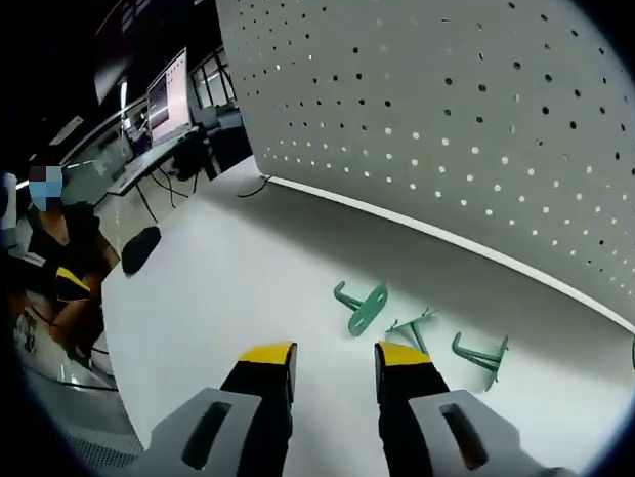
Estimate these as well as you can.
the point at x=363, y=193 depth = 24.0 centimeters
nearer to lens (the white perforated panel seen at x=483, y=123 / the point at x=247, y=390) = The point at x=247, y=390
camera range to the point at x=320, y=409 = 11.3 centimeters
